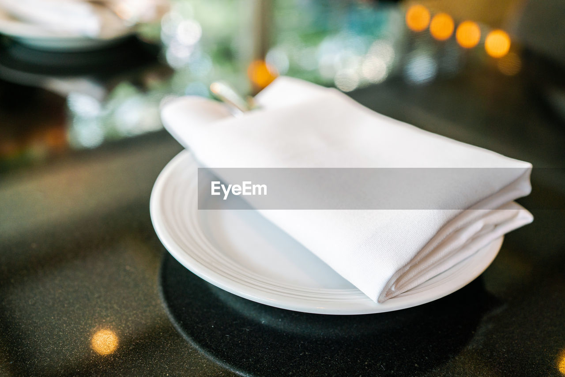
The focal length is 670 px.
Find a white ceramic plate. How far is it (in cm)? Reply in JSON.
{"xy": [271, 255], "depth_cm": 35.4}
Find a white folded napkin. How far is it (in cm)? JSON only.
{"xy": [359, 145], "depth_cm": 37.9}
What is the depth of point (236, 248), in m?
0.358
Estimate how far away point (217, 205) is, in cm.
39.1
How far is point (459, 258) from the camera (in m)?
0.335
